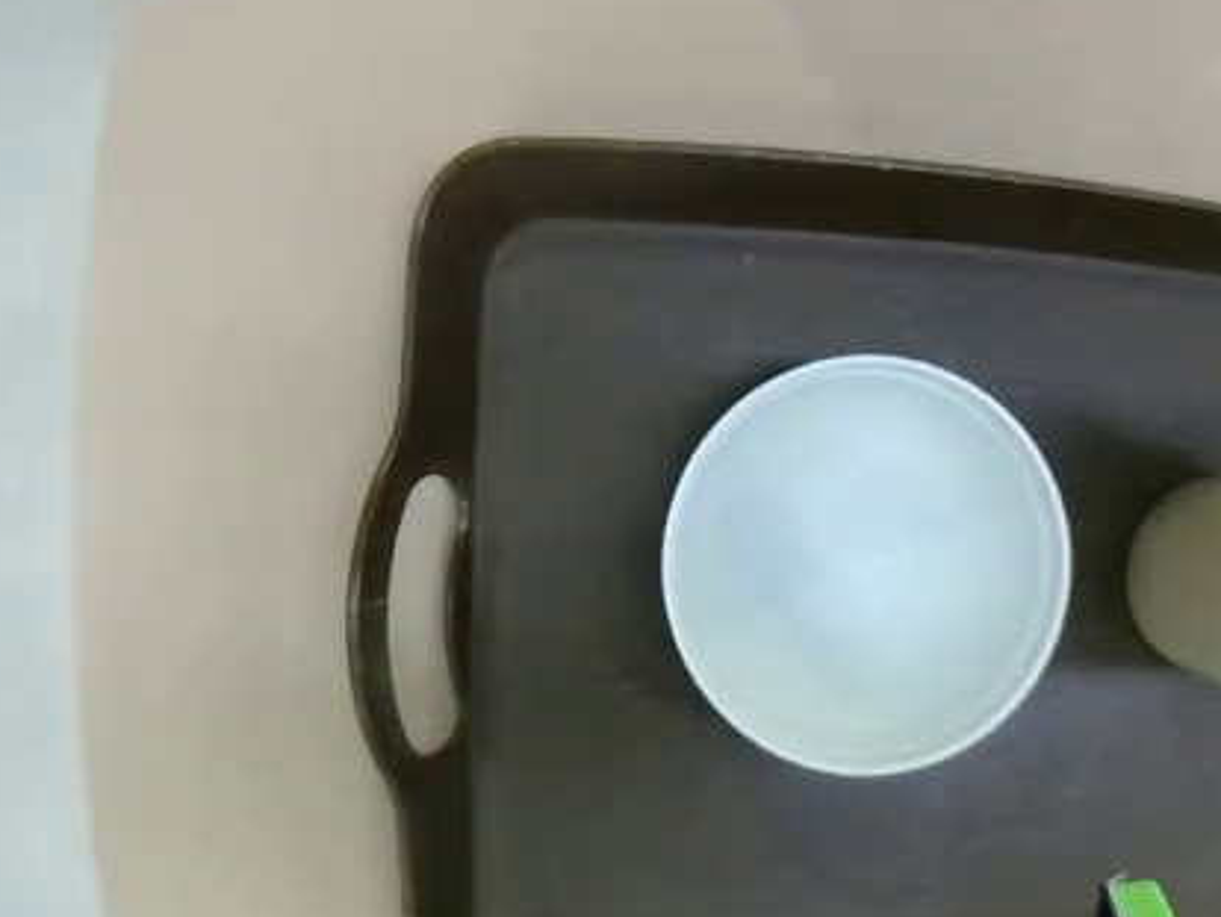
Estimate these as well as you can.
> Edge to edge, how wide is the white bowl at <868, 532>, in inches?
around 5.2 in
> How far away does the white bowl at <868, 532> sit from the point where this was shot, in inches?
around 13.2 in
